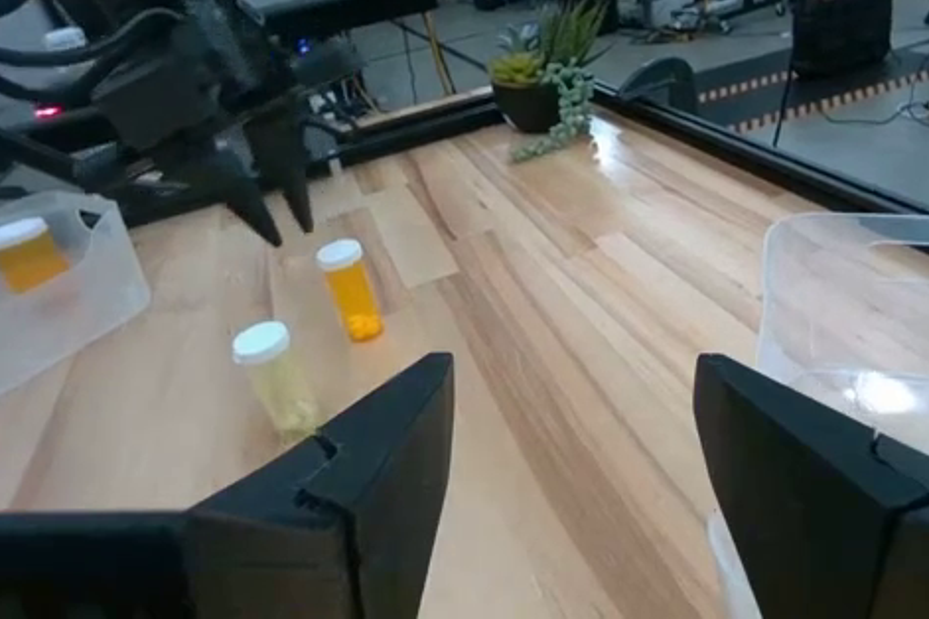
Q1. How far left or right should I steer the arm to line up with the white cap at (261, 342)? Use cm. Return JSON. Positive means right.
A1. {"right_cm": -13.6}

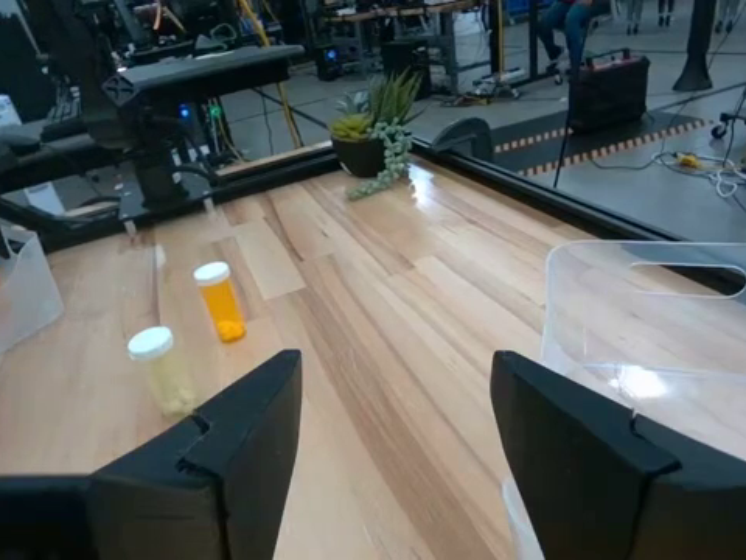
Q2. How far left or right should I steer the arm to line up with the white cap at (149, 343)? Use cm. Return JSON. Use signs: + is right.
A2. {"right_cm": -13.6}

